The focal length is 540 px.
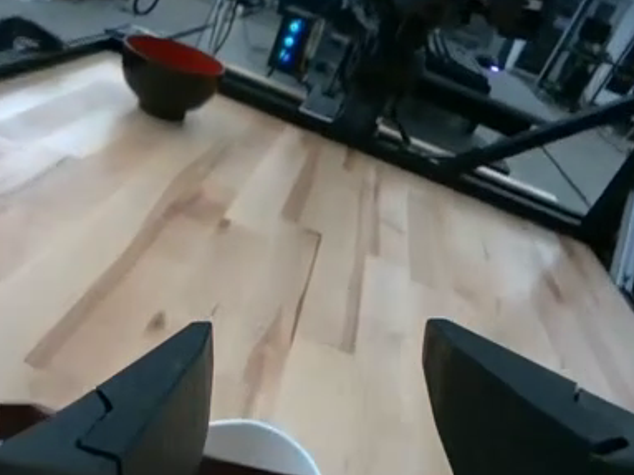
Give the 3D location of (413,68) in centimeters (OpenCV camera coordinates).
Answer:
(12.1, -21.5, 70.0)

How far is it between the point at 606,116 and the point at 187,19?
482.5 cm

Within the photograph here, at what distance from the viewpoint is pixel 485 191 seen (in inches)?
30.04

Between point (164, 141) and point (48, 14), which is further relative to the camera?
point (48, 14)

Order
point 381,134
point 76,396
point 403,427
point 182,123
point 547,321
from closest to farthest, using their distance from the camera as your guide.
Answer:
point 76,396 → point 403,427 → point 547,321 → point 182,123 → point 381,134

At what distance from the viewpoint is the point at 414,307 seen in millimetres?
453

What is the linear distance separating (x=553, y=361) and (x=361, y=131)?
0.41m

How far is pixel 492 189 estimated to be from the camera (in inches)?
30.02

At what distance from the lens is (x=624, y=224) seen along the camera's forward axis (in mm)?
718

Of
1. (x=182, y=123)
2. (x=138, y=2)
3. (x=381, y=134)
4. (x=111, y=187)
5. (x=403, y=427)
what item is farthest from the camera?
(x=138, y=2)

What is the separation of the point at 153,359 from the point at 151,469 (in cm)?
2.1

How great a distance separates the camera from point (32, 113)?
19.23 inches

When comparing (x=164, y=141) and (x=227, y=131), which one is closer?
(x=164, y=141)

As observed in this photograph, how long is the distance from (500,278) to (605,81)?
14.333 ft

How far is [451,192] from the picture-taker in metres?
0.75

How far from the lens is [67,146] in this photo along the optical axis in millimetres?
462

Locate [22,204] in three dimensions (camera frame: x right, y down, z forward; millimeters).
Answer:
(-212, -24, 369)

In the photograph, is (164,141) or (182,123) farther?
(182,123)

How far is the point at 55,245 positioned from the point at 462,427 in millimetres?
324

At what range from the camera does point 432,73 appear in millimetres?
1179

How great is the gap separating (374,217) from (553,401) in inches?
20.15

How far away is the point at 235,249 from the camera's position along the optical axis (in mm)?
424

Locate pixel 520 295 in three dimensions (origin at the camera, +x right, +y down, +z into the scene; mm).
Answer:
(201, 58, 550)
